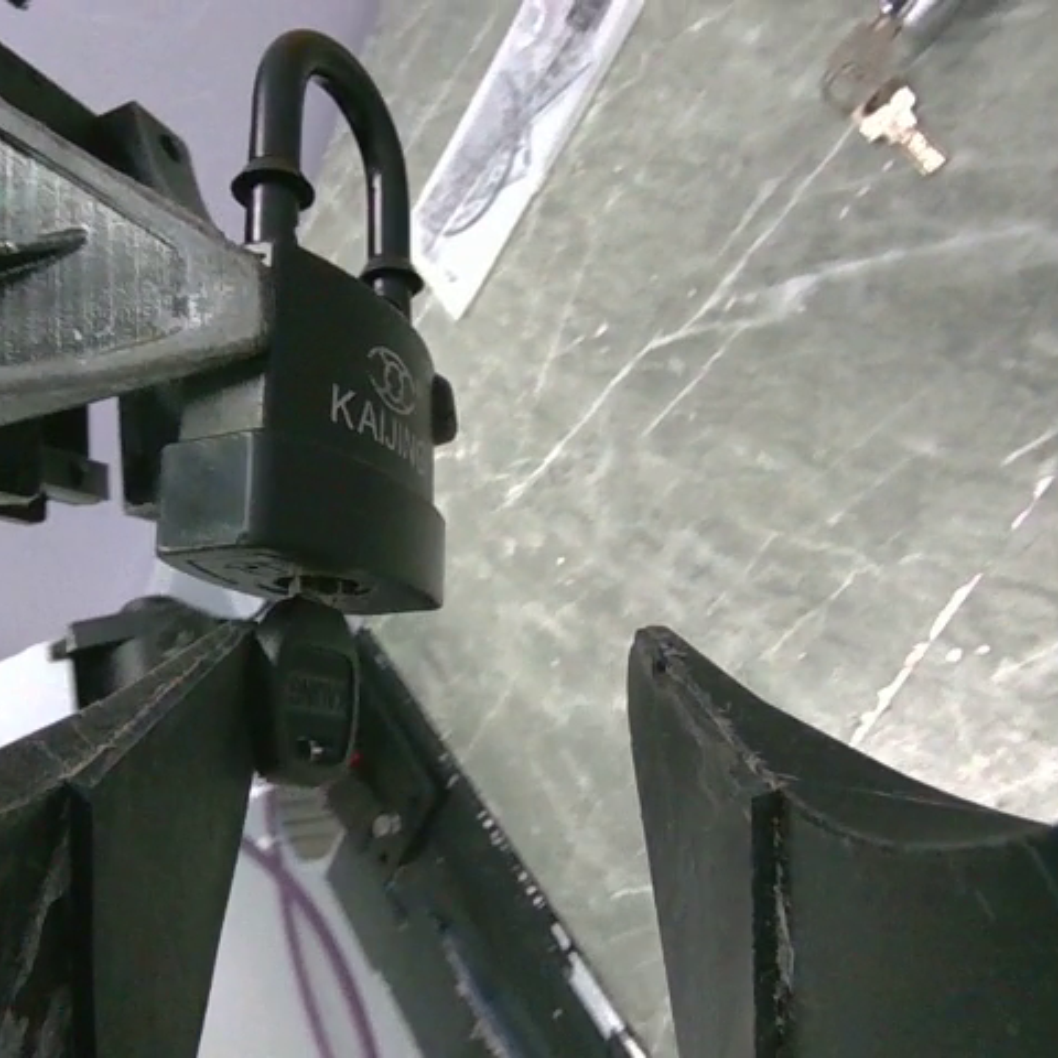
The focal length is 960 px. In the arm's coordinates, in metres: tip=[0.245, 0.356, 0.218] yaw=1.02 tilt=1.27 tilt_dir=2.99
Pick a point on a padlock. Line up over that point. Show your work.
Padlock: at (307, 488)
Spot straight below the gripper: (1021, 683)
Gap right in the picture ~ 0.003 m
Gap up in the picture ~ 0.020 m
Picture right, in the arm's axes = (cos(yaw), sin(yaw)) = (cos(1.02), sin(1.02)) = (0.523, 0.852)
Picture up, in the arm's axes = (-sin(yaw), cos(yaw)) = (-0.852, 0.523)
Move = gap right * picture right + gap up * picture up = 0.003 * (0.523, 0.852) + 0.020 * (-0.852, 0.523) = (-0.015, 0.013) m
New position = tip + move = (0.245, 0.356) + (-0.015, 0.013) = (0.230, 0.369) m
Length of the move = sqrt((-0.015)**2 + 0.013**2) = 0.01985 m
Lined up already (within 0.02 m)? 0.01985 < 0.02, so yes
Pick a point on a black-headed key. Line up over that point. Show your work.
Black-headed key: at (307, 695)
Spot straight below the gripper: (1021, 683)
Gap right in the picture ~ -0.009 m
Gap up in the picture ~ -0.008 m
Picture right, in the arm's axes = (cos(yaw), sin(yaw)) = (cos(1.02), sin(1.02)) = (0.523, 0.852)
Picture up, in the arm's axes = (-sin(yaw), cos(yaw)) = (-0.852, 0.523)
Move = gap right * picture right + gap up * picture up = -0.009 * (0.523, 0.852) + (-0.008) * (-0.852, 0.523) = (0.002, -0.012) m
New position = tip + move = (0.245, 0.356) + (0.002, -0.012) = (0.247, 0.344) m
Length of the move = sqrt(0.002**2 + (-0.012)**2) = 0.012 m
Lined up already (within 0.02 m)? 0.012 < 0.02, so yes
